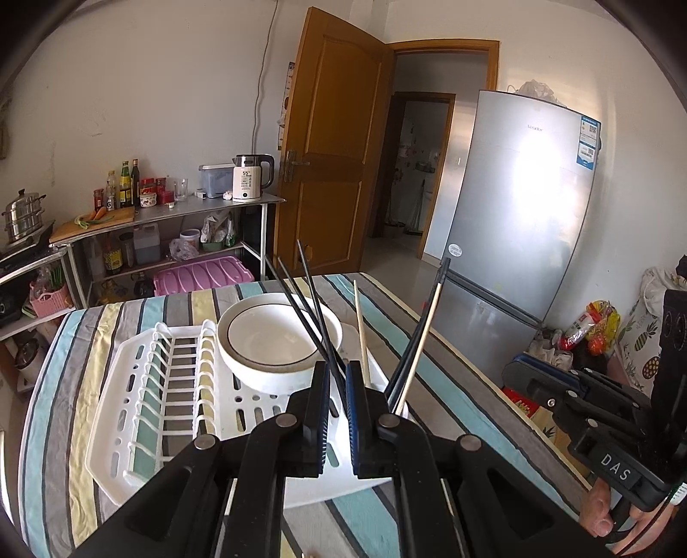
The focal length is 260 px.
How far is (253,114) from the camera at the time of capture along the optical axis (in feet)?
4.238

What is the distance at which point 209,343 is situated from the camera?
0.349 metres

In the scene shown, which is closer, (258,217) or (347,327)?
(347,327)

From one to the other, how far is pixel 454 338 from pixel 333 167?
3.986ft

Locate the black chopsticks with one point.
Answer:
[320,327]

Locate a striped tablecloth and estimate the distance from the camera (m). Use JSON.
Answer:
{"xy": [451, 386], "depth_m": 0.372}

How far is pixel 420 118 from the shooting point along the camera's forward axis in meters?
2.717

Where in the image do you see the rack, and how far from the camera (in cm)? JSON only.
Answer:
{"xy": [145, 399], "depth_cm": 25.0}

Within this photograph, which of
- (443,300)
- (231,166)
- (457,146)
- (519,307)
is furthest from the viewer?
(457,146)

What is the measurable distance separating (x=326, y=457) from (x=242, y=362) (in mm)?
137

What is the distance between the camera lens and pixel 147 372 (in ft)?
0.942

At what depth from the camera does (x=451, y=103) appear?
2.034 meters

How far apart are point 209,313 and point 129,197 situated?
1.210m

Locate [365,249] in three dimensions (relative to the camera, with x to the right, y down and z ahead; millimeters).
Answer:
(281, -585, 2966)

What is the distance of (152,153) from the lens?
1.005 m

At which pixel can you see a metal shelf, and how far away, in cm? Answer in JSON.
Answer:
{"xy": [171, 214], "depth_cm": 93.6}

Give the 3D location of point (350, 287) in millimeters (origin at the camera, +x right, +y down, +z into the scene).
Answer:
(22, -29, 596)

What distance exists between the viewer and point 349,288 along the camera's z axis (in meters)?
0.592

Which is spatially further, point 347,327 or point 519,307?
point 519,307

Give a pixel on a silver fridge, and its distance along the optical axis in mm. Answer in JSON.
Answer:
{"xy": [515, 214], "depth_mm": 728}

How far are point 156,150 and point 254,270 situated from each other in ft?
3.152

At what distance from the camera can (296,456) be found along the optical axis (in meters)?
0.068
